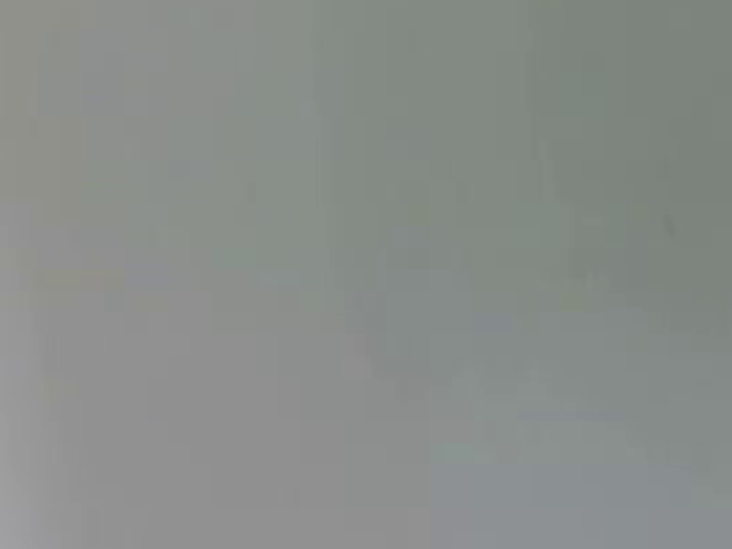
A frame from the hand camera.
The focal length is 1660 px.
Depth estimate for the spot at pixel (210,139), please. Depth: 21.7 cm.
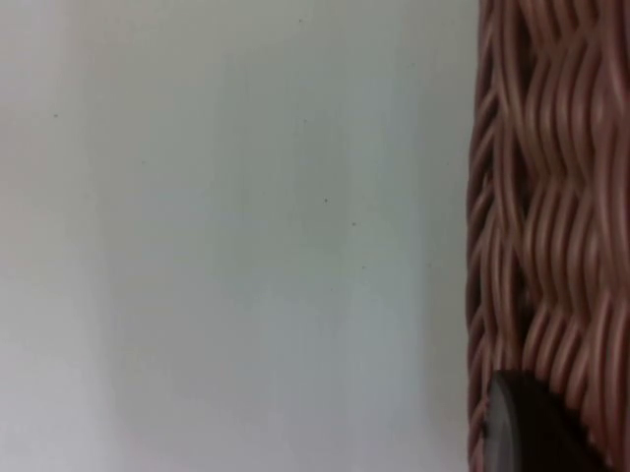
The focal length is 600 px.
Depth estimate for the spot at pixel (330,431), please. Depth: 24.6 cm.
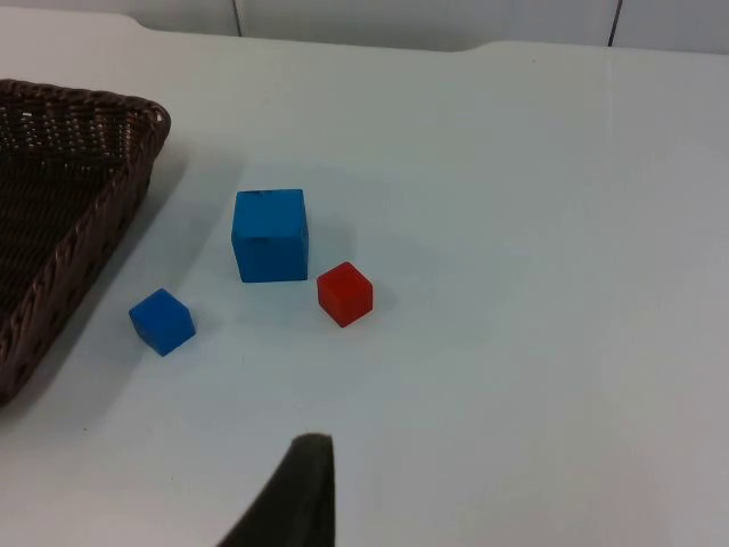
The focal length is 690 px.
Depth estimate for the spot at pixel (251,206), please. Depth: 50.4 cm.
